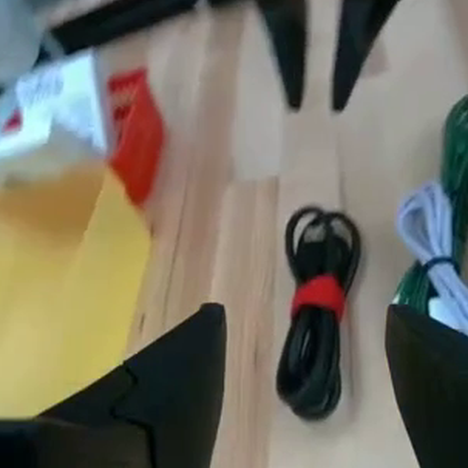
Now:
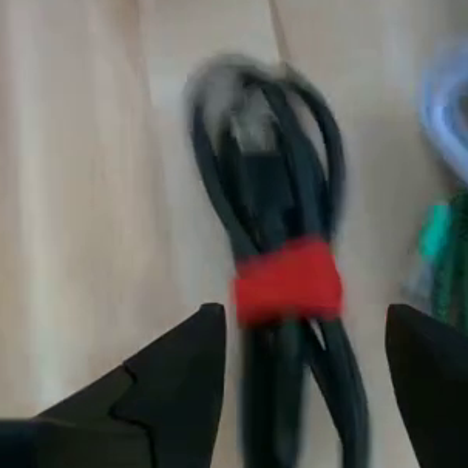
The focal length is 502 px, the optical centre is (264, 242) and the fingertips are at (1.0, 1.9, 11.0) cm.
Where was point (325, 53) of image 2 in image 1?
[364, 205]
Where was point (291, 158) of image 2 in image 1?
[326, 243]
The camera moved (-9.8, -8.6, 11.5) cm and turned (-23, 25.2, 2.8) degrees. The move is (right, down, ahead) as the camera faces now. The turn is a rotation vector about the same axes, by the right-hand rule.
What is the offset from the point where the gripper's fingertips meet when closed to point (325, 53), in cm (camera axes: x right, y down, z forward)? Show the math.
In image 1: (364, 205)
Lens distortion: small
With the camera's turn undone = (364, 205) rotated by (23, -25.2, -2.8) degrees = (127, -21)
Parallax in x = 127 - 325 = -198 px
Pixels from centre = 127 - 264 = -137 px
Depth = (focal length · move right - pixels from centre · move ahead) / parallax = (502 · (-9.8) - (-137) · 11.5) / (-198) = (-4919.6 - (-1575.5)) / (-198) = -3344.1 / (-198) = 16.9 cm
Right of the camera = (x - centre x) · depth / focal length = (325 - 264) · 16.9 / 502 = 2.1 cm
Down from the camera = (y - centre y) · depth / focal length = (53 - 242) · 16.9 / 502 = -6.4 cm
From the fingertips = (right, down, depth) - fingertips = (2.1, -6.4, 16.9) - (1.0, 1.9, 11.0) = (1.1, -8.3, 5.9) cm
Is that point where the fingertips would close? no
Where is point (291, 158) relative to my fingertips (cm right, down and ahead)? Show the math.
In image 1: (326, 243)
Lens distortion: small
With the camera's turn undone = (326, 243) rotated by (23, -25.2, -2.8) degrees = (86, 24)
Parallax in x = 86 - 291 = -205 px
Pixels from centre = 86 - 264 = -178 px
Depth = (focal length · move right - pixels from centre · move ahead) / parallax = (502 · (-9.8) - (-178) · 11.5) / (-205) = (-4919.6 - (-2047)) / (-205) = -2872.6 / (-205) = 14.0 cm
Right of the camera = (x - centre x) · depth / focal length = (291 - 264) · 14.0 / 502 = 0.8 cm
Down from the camera = (y - centre y) · depth / focal length = (158 - 242) · 14.0 / 502 = -2.3 cm
From the fingertips = (right, down, depth) - fingertips = (0.8, -2.3, 14.0) - (1.0, 1.9, 11.0) = (-0.2, -4.2, 3.0) cm
Is that point where the fingertips would close? no
